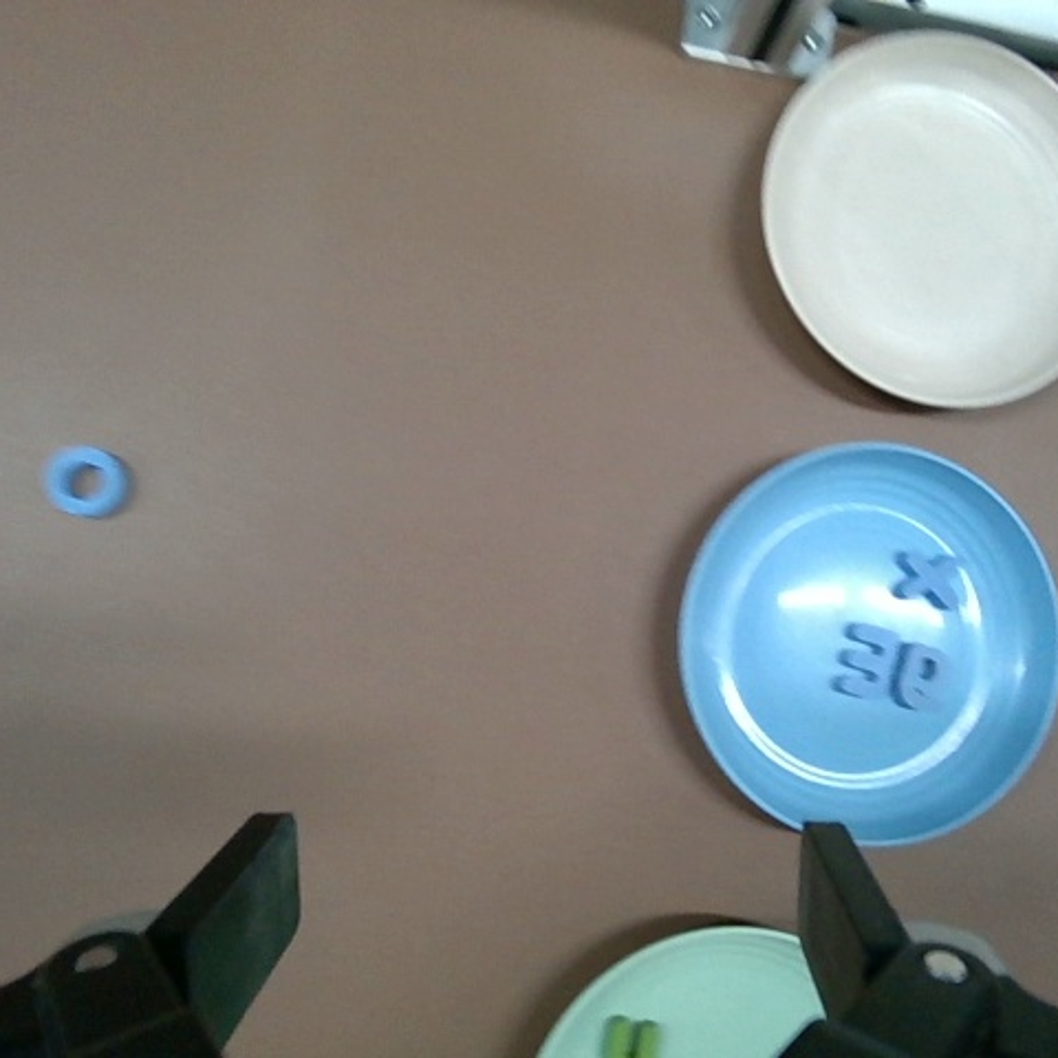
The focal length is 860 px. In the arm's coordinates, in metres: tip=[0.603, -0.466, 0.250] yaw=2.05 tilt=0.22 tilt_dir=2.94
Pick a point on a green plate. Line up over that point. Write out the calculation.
Green plate: pixel (726, 990)
Spot straight below the gripper: (512, 713)
Offset right in the image ~ 0.102 m
Offset up in the image ~ -0.138 m
Image right, in the arm's axes = (cos(yaw), sin(yaw)) = (cos(2.05), sin(2.05)) = (-0.461, 0.887)
Image up, in the arm's axes = (-sin(yaw), cos(yaw)) = (-0.887, -0.461)
Move = offset right * image right + offset up * image up = 0.102 * (-0.461, 0.887) + (-0.138) * (-0.887, -0.461) = (0.075, 0.154) m
Goal = tip + move = (0.603, -0.466) + (0.075, 0.154) = (0.678, -0.312) m
Distance to move = sqrt(0.075**2 + 0.154**2) = 0.171 m
Lined up before moving (within 0.02 m)? 0.171 >= 0.02, so no
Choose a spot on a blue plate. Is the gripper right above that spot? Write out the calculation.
Blue plate: pixel (873, 649)
Spot straight below the gripper: (512, 713)
Offset right in the image ~ 0.186 m
Offset up in the image ~ 0.026 m
Image right, in the arm's axes = (cos(yaw), sin(yaw)) = (cos(2.05), sin(2.05)) = (-0.461, 0.887)
Image up, in the arm's axes = (-sin(yaw), cos(yaw)) = (-0.887, -0.461)
Move = offset right * image right + offset up * image up = 0.186 * (-0.461, 0.887) + 0.026 * (-0.887, -0.461) = (-0.109, 0.153) m
Goal = tip + move = (0.603, -0.466) + (-0.109, 0.153) = (0.494, -0.313) m
Distance to move = sqrt((-0.109)**2 + 0.153**2) = 0.188 m
Lined up (within 0.02 m)? 0.188 >= 0.02, so no
